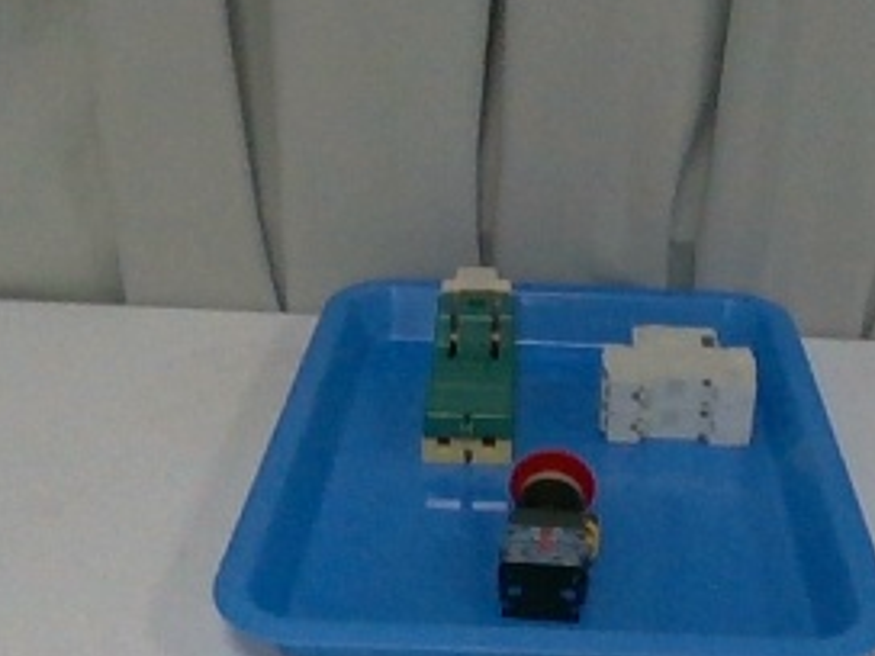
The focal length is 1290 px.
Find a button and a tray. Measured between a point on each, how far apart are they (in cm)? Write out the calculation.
Button: at (545, 538), depth ≈ 51.2 cm
Tray: at (339, 586), depth ≈ 53.6 cm
Offset in the image plane ≈ 8.8 cm
Depth offset = 53.6 - 51.2 = 2.4 cm
Straight-line distance = √(offset in the image plane² + depth offset²) = √(8.8² + 2.4²) = 9.1 cm
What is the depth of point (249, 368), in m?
0.698
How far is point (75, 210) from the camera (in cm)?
72.0
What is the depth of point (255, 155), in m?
0.707
